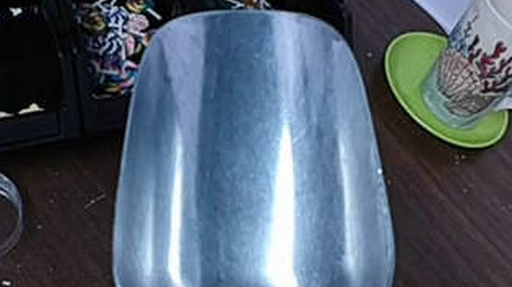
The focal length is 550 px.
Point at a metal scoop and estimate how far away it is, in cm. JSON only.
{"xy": [257, 253], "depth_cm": 11.9}
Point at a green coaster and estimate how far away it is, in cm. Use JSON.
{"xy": [412, 54], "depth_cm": 57.4}
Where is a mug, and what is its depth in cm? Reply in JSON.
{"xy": [506, 38], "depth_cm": 43.1}
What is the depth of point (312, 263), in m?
0.117
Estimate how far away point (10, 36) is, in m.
0.432
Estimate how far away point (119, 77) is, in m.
0.439
